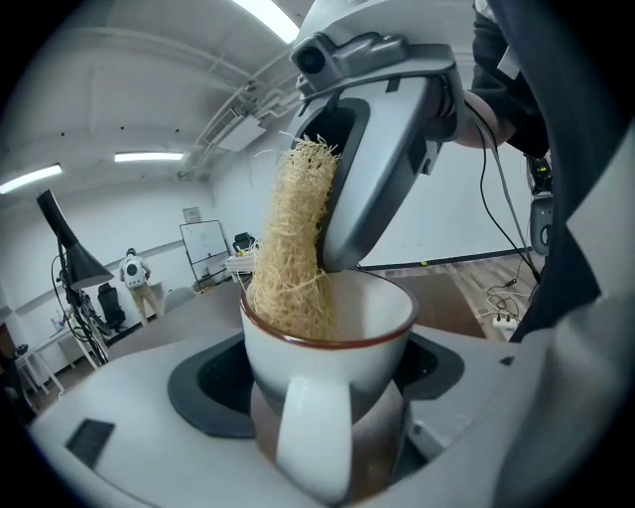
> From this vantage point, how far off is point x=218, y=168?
I'd say 3.172 meters.
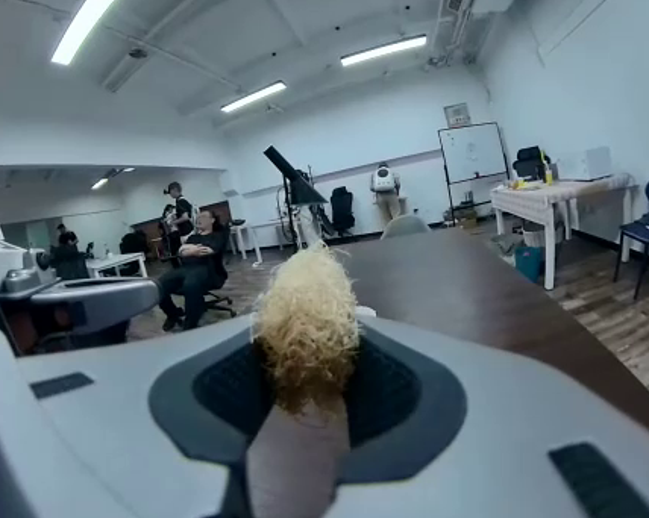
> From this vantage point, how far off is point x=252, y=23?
I'd say 1.848 meters.
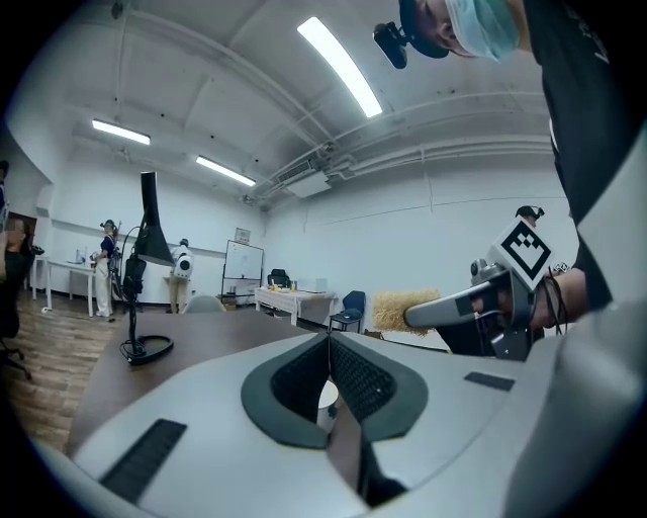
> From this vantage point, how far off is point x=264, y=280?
I'd say 4.136 meters.
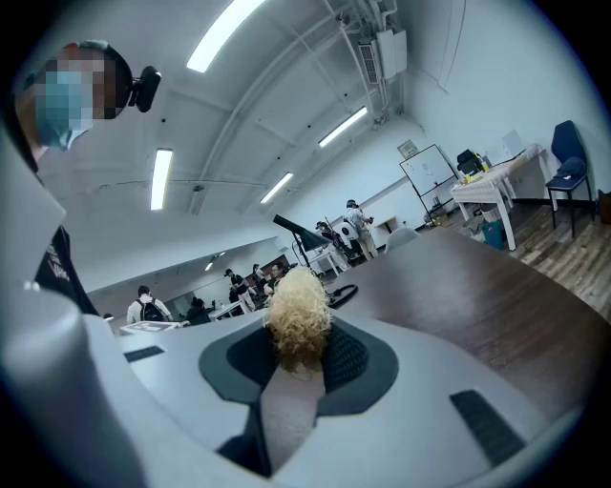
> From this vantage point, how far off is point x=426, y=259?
I'd say 0.509 meters.
